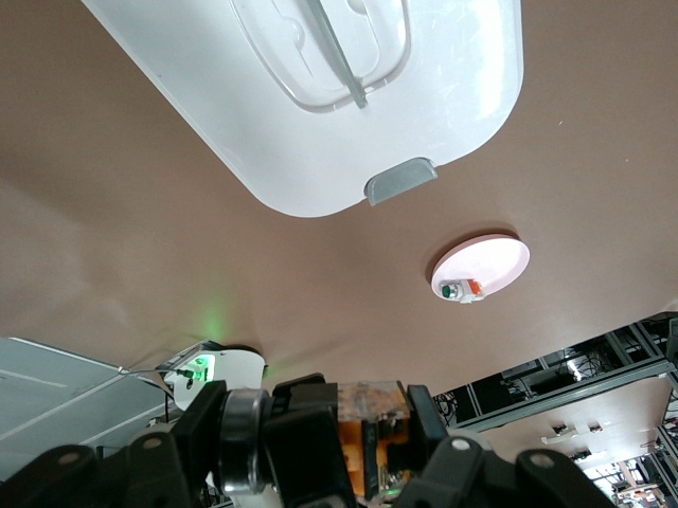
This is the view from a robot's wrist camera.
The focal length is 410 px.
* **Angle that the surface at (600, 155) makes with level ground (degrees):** 0
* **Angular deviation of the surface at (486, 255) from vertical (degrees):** 88
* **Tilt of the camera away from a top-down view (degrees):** 51
